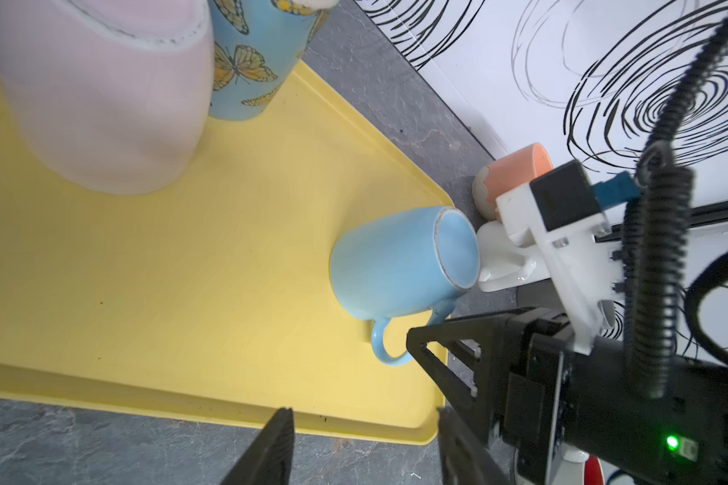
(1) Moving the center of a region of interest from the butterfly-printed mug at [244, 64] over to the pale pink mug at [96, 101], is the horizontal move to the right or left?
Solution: left
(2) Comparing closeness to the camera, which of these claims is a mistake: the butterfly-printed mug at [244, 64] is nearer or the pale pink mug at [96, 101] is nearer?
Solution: the butterfly-printed mug is nearer
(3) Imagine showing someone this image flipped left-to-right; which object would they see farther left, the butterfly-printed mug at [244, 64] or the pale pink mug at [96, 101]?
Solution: the butterfly-printed mug
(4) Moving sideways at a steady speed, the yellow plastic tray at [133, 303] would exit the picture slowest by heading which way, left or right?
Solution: right
